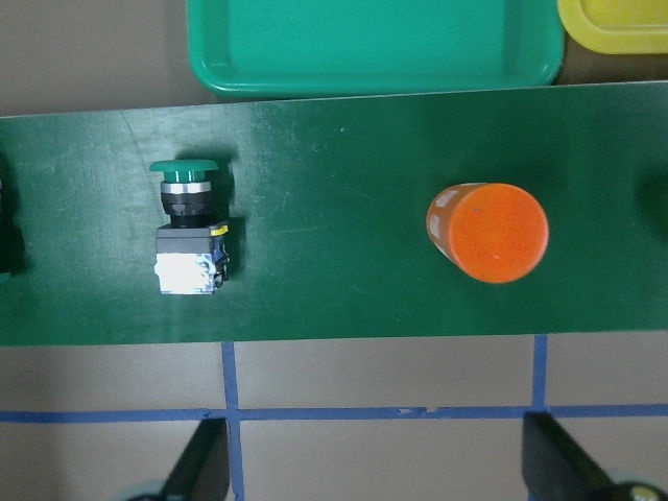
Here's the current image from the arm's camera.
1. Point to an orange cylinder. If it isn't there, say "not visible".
x=488, y=232
